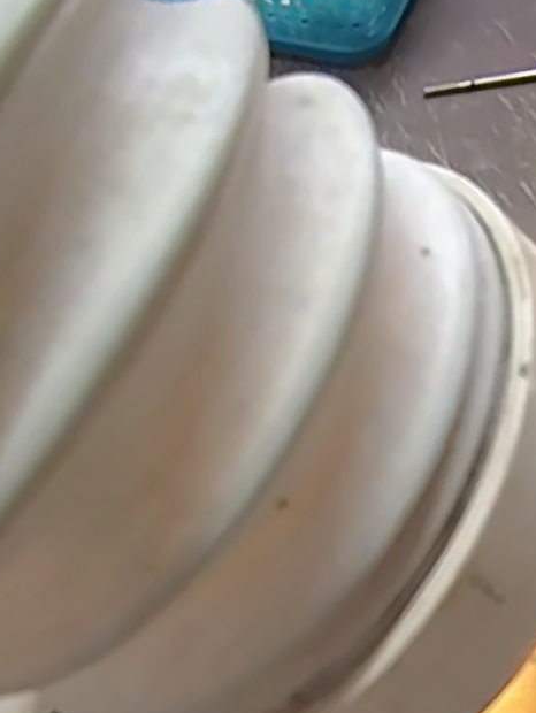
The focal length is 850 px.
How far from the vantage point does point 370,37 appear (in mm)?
251

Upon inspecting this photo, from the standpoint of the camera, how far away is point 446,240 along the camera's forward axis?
67mm

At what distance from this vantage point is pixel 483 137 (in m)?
0.239

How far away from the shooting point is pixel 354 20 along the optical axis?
0.798ft

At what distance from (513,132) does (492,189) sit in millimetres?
21

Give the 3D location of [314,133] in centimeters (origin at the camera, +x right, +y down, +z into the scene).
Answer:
(0.4, -1.7, 6.2)

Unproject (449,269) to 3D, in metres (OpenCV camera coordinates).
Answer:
(0.014, -0.007, 0.066)

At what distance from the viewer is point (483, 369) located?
0.063 metres

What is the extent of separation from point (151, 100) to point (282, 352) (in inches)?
0.67

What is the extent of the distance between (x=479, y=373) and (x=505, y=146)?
7.55 inches

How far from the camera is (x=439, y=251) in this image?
0.219ft

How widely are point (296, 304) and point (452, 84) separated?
0.704ft

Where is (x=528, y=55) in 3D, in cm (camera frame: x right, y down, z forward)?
(8.0, -9.2, 24.8)

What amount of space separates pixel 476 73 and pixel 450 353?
209 mm

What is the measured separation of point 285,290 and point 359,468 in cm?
1.4

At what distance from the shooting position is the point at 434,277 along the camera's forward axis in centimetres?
6.5

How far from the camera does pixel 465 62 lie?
25.0 centimetres

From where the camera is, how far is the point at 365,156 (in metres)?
0.061
